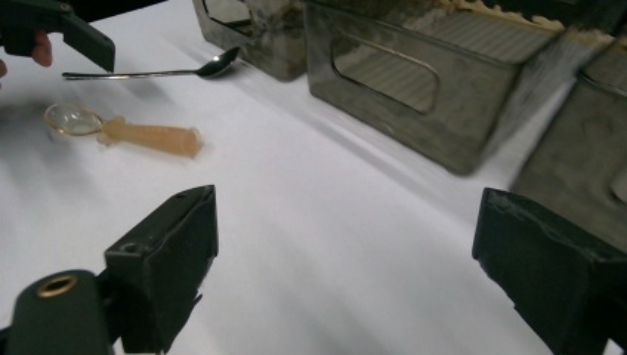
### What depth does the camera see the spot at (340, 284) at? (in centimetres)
about 15.9 centimetres

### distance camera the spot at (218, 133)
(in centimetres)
about 24.5 centimetres

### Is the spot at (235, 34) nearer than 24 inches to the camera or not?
yes

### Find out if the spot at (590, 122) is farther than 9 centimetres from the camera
yes

